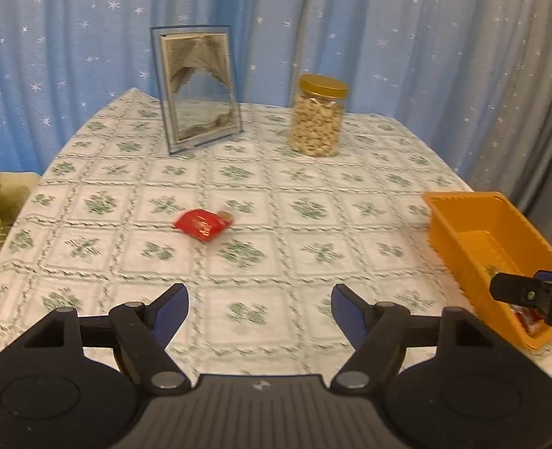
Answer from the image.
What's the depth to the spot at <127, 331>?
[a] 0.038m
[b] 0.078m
[b]

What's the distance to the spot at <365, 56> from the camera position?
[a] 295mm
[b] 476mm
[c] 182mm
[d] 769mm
[d]

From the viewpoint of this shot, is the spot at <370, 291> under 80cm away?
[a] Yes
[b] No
[a]

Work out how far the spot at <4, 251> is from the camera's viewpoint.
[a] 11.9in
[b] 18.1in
[a]

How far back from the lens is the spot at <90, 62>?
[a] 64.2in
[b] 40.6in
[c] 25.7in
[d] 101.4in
[c]

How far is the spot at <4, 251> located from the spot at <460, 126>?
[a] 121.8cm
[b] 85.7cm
[a]

